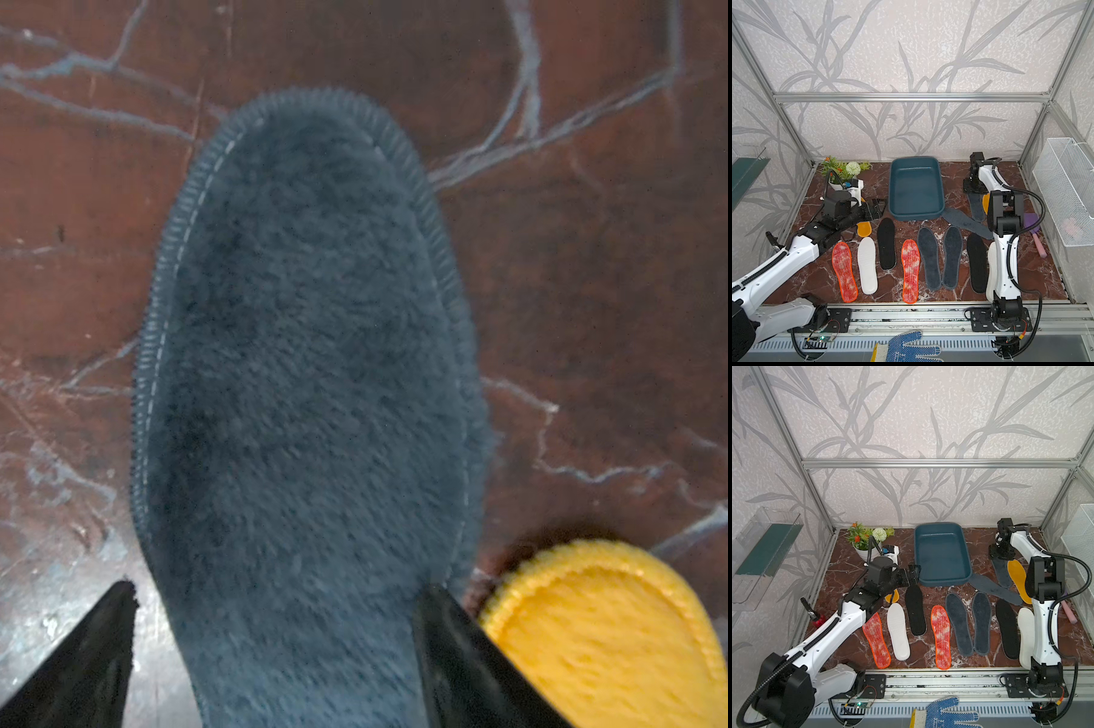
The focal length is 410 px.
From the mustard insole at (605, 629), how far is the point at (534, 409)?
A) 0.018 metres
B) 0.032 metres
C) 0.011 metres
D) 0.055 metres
D)
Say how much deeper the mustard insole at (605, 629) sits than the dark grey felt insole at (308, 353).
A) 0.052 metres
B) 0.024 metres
B)
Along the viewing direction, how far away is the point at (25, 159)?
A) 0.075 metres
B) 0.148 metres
A)
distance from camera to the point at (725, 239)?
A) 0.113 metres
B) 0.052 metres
A)
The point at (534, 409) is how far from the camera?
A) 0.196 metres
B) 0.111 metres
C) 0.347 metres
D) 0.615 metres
B)
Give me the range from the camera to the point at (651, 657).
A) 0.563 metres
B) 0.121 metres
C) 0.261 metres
B)
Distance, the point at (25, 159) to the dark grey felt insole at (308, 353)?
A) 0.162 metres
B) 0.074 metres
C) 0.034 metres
B)
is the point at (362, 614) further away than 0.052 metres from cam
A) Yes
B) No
A)
